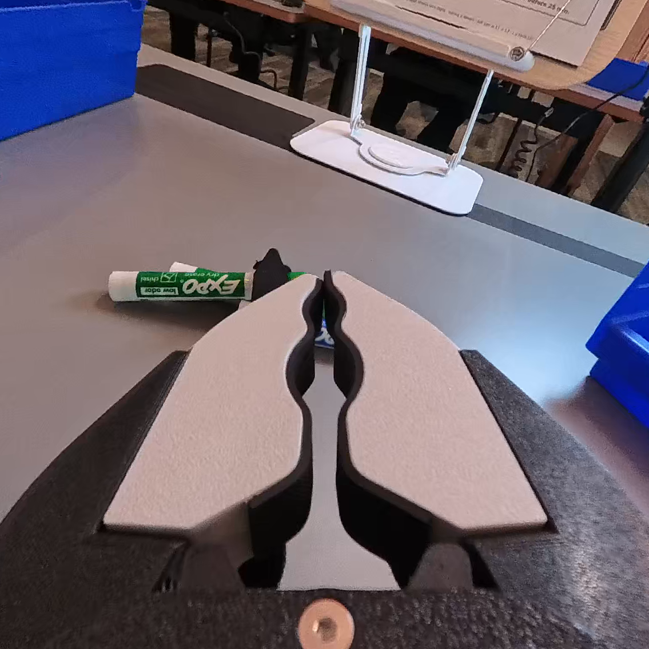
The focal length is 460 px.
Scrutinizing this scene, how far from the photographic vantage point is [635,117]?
1.41m

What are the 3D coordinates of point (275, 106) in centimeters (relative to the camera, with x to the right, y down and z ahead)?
(-6.8, -31.0, 63.7)

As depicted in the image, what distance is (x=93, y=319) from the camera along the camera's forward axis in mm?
271

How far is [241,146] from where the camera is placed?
508 millimetres

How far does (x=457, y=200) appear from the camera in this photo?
1.708 ft

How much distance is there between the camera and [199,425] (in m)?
0.08

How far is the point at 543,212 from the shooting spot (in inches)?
22.32

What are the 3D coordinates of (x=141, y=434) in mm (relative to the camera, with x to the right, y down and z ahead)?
(-31, 18, 78)

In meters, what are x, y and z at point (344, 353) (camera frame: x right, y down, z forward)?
(0.004, 0.006, 0.100)

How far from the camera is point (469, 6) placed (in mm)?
417

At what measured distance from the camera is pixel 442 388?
0.09 m

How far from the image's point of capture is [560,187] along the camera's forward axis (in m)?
1.89
